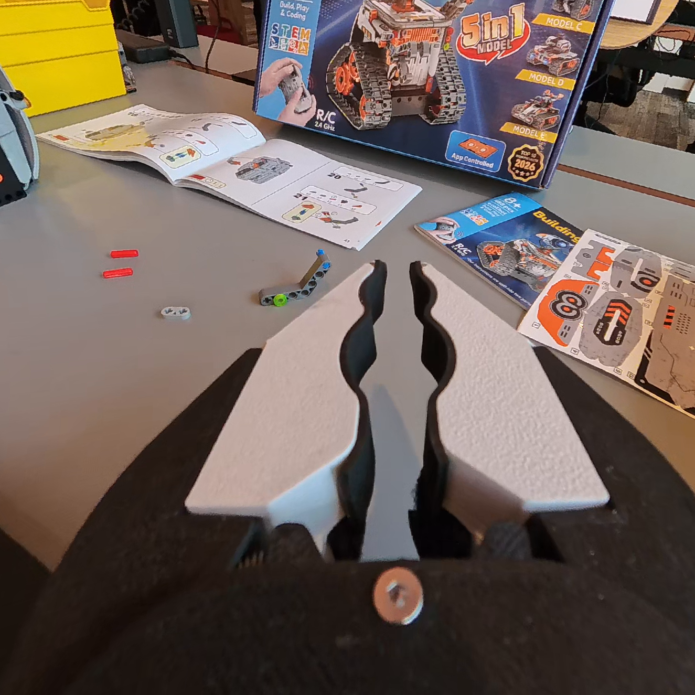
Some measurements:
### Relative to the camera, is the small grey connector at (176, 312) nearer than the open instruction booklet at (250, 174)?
Yes.

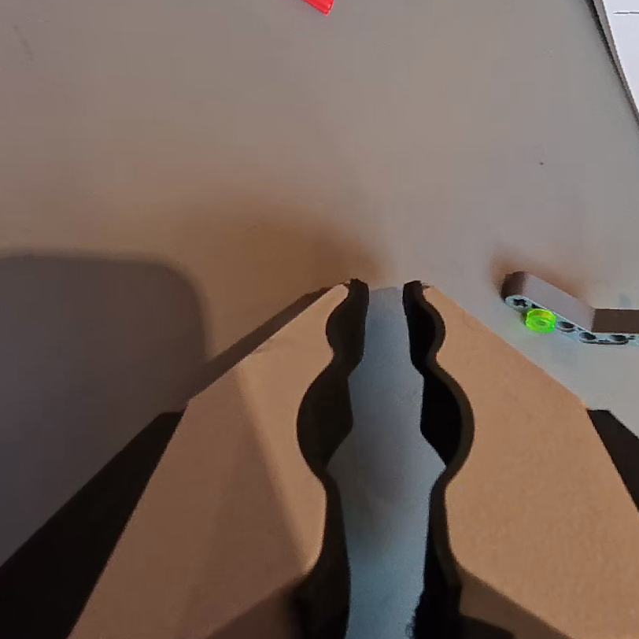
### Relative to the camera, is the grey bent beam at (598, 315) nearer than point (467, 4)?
Yes.

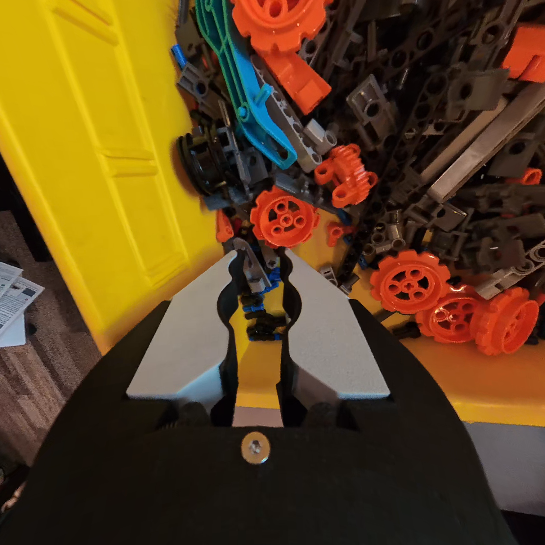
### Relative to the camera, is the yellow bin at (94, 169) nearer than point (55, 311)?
Yes.

